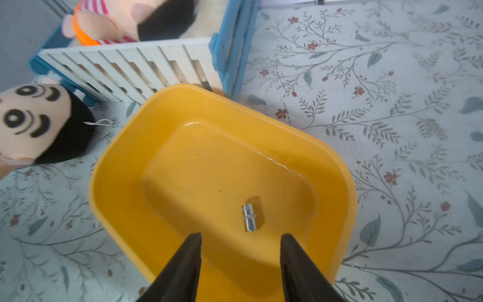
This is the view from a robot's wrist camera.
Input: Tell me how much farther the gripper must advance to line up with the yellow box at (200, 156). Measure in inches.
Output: About 5.7 in along the axis.
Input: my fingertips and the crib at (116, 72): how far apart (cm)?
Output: I'd put it at 28.1 cm.
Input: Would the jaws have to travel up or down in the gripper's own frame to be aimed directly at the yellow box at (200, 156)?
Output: The gripper should go down.
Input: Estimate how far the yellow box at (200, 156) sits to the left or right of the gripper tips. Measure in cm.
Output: From here, 5.6 cm to the left.
